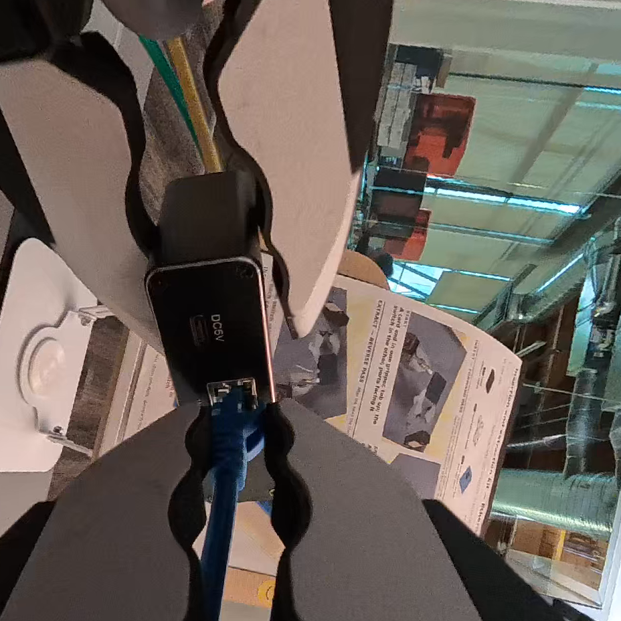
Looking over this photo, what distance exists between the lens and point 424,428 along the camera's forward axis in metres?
0.532

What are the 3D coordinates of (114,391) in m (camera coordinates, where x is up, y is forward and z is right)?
(-0.069, 0.426, -0.164)

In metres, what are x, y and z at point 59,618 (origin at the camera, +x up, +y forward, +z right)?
(-0.042, 0.062, -0.034)

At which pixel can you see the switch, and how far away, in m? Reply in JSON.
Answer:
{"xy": [209, 326], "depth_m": 0.134}

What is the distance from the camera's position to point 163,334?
13.4cm

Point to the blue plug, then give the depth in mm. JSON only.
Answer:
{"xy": [230, 423], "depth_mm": 129}

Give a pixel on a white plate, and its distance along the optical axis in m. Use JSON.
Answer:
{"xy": [29, 353], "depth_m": 0.506}

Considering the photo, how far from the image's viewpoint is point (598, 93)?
14.494 ft

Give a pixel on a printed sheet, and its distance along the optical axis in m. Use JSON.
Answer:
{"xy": [404, 388], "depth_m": 0.527}

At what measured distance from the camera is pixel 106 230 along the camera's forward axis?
5.60 inches

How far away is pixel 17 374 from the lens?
1.617 ft

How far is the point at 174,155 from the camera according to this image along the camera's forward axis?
102.88 inches

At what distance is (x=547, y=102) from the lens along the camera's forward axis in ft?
15.068

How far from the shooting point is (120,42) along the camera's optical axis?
0.570 meters
